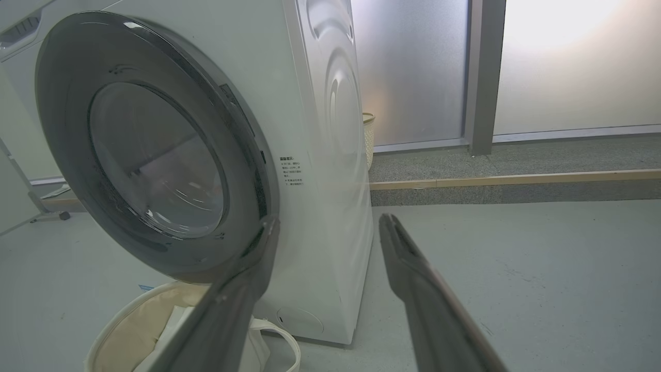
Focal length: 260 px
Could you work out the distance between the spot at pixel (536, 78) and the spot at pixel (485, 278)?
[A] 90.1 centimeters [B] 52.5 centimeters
[A]
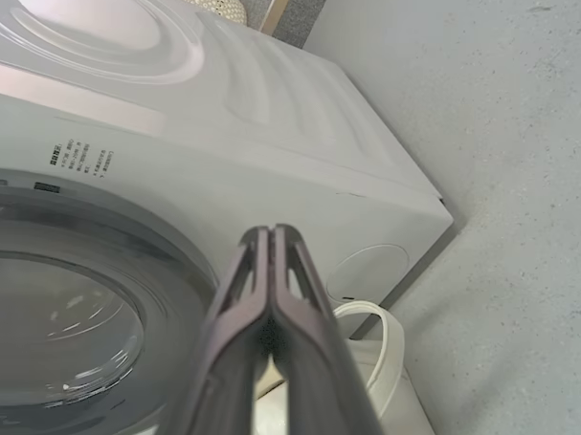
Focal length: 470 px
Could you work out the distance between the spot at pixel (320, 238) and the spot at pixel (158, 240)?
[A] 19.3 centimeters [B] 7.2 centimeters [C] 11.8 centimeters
[A]
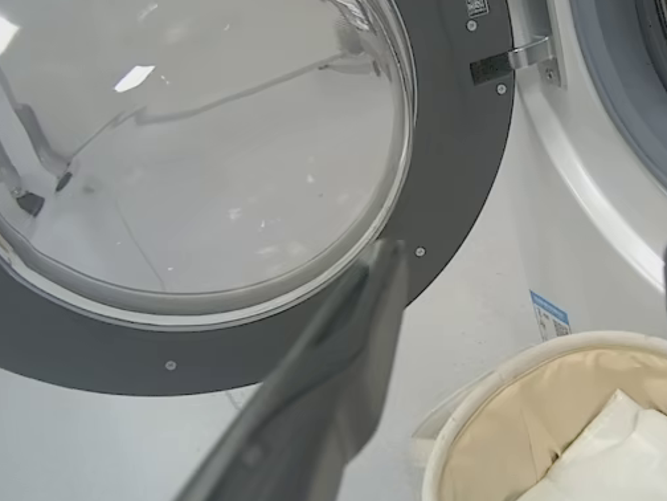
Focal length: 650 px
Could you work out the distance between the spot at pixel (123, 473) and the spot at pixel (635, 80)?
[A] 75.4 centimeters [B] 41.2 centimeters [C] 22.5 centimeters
[A]
